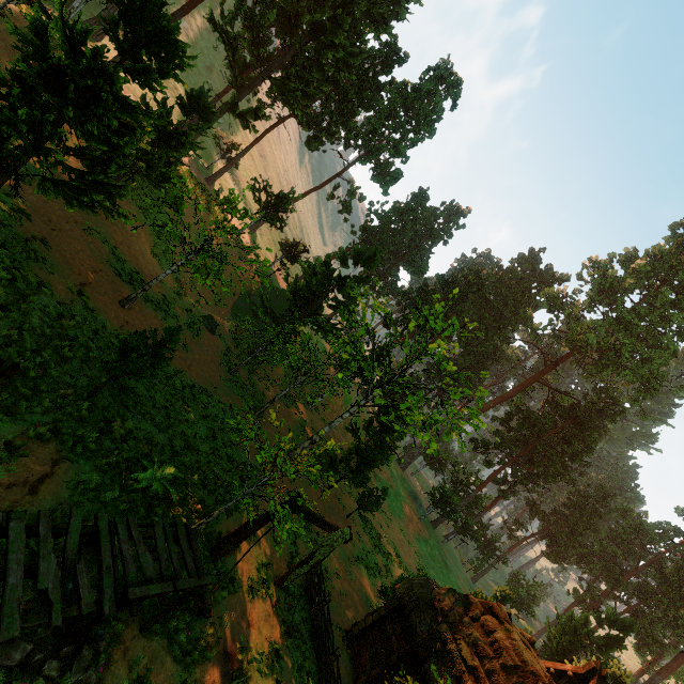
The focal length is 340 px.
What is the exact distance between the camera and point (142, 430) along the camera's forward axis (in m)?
12.2

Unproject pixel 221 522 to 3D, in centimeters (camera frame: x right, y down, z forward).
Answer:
(-453, 679, 1289)

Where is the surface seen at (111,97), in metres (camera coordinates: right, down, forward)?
(-5.52, -5.86, 8.20)

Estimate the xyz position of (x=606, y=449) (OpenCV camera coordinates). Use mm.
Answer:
(61778, 25086, 79875)

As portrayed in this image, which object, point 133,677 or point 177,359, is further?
point 177,359

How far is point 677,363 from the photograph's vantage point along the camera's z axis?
76625mm

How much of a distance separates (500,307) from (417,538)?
33.0 m

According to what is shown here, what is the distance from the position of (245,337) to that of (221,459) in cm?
1660

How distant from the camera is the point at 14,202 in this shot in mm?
13242

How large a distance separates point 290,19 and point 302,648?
40.7m

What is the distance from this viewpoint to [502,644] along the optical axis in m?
12.9

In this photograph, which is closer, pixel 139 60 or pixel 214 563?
pixel 139 60

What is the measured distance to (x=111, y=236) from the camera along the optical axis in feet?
62.4

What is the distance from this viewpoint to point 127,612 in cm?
778

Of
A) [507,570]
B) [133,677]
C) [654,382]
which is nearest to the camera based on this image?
[133,677]

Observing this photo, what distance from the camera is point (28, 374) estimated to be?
31.0ft

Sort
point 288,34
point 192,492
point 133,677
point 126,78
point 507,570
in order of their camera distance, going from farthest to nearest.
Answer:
point 507,570, point 288,34, point 192,492, point 126,78, point 133,677

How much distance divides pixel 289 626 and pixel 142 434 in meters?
8.77

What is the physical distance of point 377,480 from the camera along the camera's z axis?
39688 mm

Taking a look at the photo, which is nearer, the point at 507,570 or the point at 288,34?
the point at 288,34

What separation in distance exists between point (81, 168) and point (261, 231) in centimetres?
2989

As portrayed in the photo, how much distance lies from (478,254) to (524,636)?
67.8 metres

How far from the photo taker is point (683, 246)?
43.5 meters
